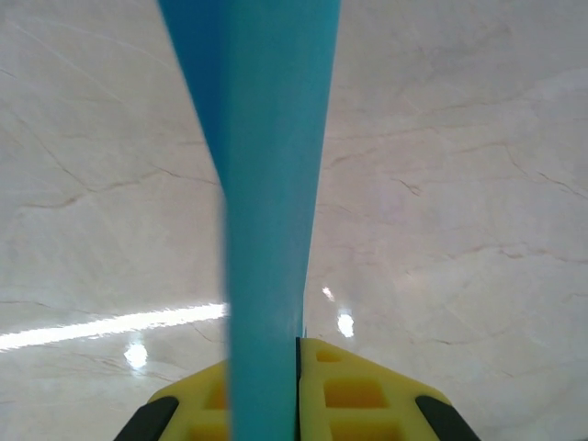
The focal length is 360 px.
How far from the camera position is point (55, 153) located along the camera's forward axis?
0.560 ft

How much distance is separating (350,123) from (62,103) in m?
0.143

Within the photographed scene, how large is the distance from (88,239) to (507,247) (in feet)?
0.833

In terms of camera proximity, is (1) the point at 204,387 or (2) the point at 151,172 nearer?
(1) the point at 204,387

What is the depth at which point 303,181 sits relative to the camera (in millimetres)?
200

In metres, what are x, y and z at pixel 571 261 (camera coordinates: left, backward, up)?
(-0.199, -0.253, -0.028)

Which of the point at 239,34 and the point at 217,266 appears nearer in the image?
the point at 239,34

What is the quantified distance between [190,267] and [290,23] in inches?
5.41

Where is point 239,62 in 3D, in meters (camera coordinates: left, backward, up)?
(0.025, -0.176, 0.078)

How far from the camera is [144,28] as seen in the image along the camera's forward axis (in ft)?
0.548

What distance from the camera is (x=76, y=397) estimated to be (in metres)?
0.199

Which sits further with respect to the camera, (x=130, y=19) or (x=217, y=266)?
(x=217, y=266)

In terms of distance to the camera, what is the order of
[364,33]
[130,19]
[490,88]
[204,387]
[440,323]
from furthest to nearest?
[440,323] > [490,88] > [364,33] > [130,19] > [204,387]

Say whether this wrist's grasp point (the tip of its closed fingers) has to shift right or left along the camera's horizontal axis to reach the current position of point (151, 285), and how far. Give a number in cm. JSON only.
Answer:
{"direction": "left", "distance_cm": 7.6}

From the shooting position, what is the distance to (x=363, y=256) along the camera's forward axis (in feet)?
0.713

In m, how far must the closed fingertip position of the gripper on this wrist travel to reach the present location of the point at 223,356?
0.133

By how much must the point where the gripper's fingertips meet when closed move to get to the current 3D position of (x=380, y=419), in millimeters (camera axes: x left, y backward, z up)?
(-13, 37, 4)

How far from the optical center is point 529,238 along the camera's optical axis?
0.241 metres

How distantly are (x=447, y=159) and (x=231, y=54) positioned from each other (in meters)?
0.137

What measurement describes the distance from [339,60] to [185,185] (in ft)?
0.341

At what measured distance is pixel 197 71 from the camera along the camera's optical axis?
0.176m

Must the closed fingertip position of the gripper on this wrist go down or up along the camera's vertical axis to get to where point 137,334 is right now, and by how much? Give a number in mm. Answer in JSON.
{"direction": "down", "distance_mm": 27}

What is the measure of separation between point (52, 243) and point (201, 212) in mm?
75

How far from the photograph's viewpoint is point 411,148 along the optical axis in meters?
0.209

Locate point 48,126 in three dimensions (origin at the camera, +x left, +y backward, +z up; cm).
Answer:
(11.3, -16.8, 4.5)

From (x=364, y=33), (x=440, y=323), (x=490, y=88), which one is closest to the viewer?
(x=364, y=33)

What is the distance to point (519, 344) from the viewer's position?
26.0cm
